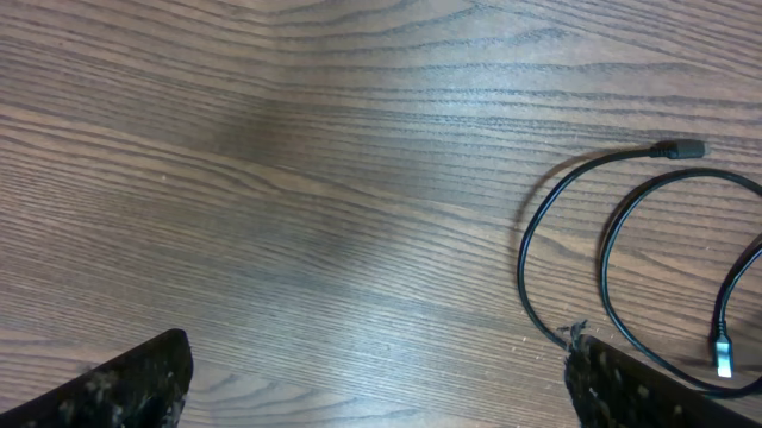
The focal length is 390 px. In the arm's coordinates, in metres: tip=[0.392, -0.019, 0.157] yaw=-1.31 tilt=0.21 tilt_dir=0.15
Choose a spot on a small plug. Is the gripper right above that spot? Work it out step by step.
Small plug: at (675, 149)
Going straight down, the gripper lands at: (376, 204)
Error right in the image: about 0.191 m
Error up in the image: about 0.038 m
Image right, in the arm's axes = (cos(yaw), sin(yaw)) = (cos(-1.31), sin(-1.31)) = (0.258, -0.966)
Image up, in the arm's axes = (-sin(yaw), cos(yaw)) = (0.966, 0.258)
Move = error right * image right + error up * image up = 0.191 * (0.258, -0.966) + 0.038 * (0.966, 0.258) = (0.086, -0.175) m
Target = tip + move = (0.392, -0.019) + (0.086, -0.175) = (0.478, -0.194) m
Distance to move = sqrt(0.086^2 + (-0.175)^2) = 0.195 m
Lined up (within 0.02 m)? 0.195 >= 0.02, so no
